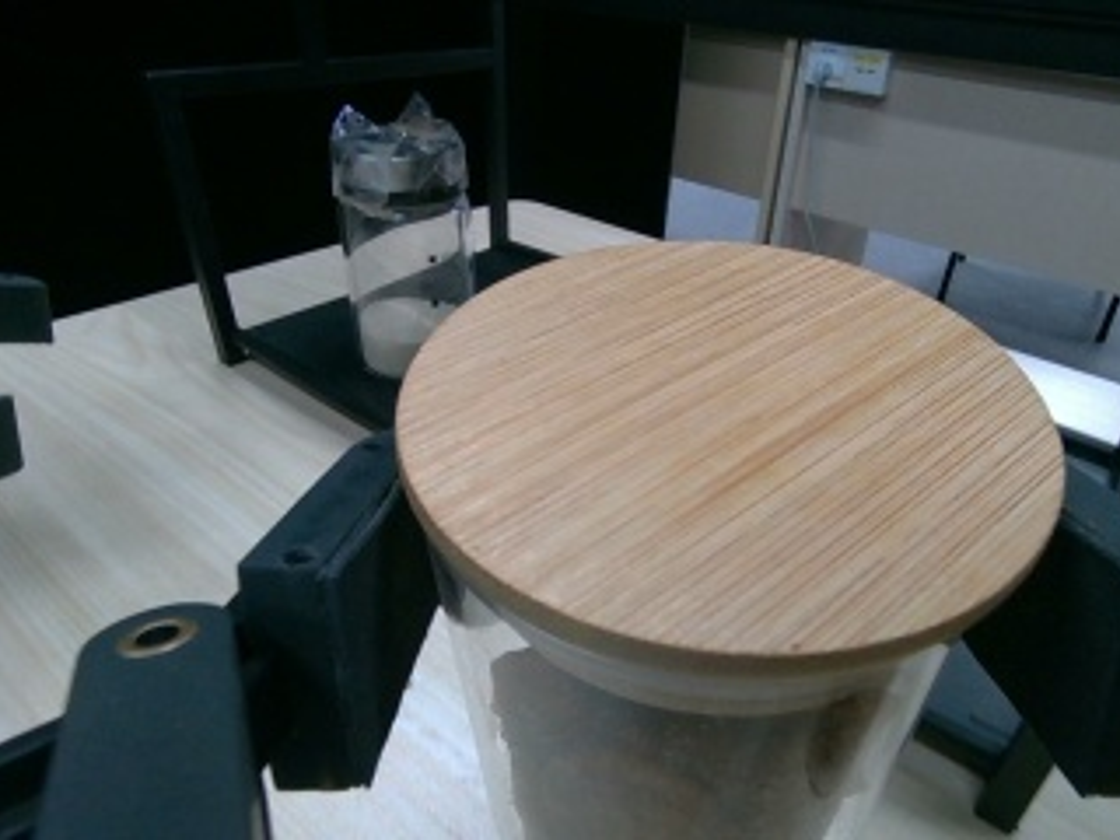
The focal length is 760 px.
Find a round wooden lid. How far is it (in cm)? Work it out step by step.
Location: (729, 449)
Edge pixels: (399, 442), (1063, 473)
Size in the image = sqrt((1063 - 399)^2 + (473 - 442)^2) = 665 px
Actual size: about 6.2 cm
Distance from the camera = focal length * actual size / size in the image = 760 * 6.2 / 665 = 7.1 cm
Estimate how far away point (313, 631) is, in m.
0.067
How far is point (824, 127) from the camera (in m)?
1.647
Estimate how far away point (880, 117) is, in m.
1.563
